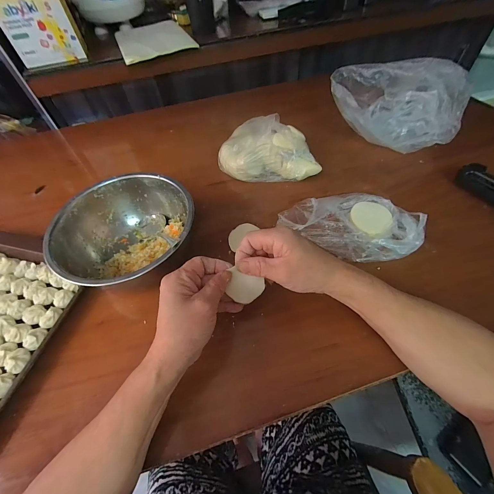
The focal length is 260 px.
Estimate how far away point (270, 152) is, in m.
0.417
